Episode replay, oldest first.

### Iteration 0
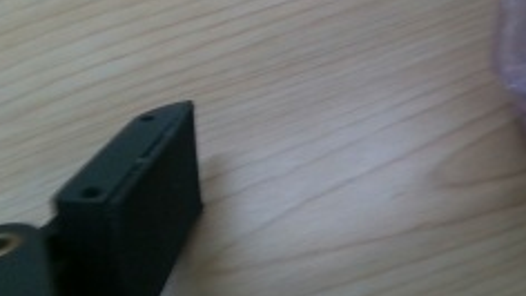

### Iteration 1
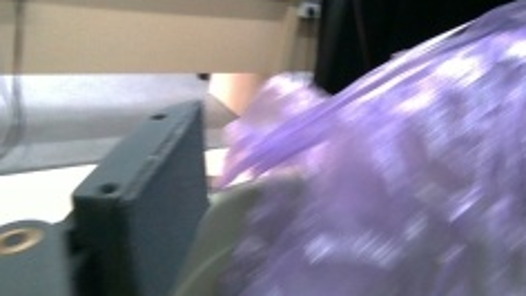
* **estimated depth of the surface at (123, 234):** 7.5 centimetres
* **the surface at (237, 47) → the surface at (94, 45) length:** 56.1 centimetres
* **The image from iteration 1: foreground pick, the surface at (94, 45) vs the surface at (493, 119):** the surface at (493, 119)
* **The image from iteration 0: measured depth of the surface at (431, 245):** 10.2 centimetres
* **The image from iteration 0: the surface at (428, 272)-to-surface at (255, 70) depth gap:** 2.4 centimetres
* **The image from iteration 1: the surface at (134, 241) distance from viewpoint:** 7.7 centimetres
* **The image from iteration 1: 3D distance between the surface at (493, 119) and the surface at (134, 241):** 12.0 centimetres
